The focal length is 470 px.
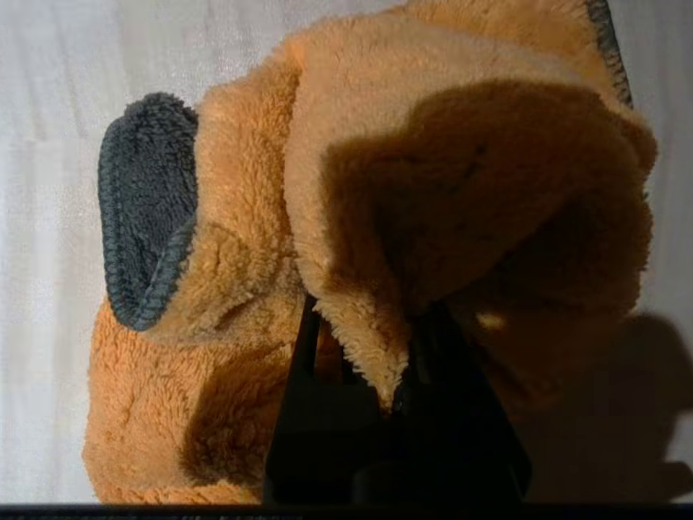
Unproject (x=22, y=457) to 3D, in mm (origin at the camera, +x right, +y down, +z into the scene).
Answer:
(-120, 73, 168)

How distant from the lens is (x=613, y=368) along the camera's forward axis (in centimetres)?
14.9

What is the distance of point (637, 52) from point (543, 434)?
4.73 inches

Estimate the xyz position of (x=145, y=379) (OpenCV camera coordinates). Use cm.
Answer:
(-5.3, 3.1, 12.0)

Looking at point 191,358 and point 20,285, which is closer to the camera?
point 191,358

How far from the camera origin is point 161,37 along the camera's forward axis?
0.15 m

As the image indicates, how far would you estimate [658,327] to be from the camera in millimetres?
147

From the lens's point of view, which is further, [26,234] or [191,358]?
[26,234]

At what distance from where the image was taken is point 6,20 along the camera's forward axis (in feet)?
0.49

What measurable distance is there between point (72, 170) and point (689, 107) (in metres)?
0.19

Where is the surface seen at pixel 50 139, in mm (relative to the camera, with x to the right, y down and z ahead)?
(-99, -40, 153)

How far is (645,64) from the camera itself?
0.452ft

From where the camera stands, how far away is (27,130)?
153mm

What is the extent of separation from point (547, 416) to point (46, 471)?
0.587 ft

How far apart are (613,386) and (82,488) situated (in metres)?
0.19

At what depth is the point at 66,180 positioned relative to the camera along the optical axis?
0.506 feet

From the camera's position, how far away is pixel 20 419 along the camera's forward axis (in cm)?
16.6

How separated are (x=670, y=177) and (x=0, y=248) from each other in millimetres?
220

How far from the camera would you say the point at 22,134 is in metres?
0.15

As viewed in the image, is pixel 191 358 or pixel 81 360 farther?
pixel 81 360
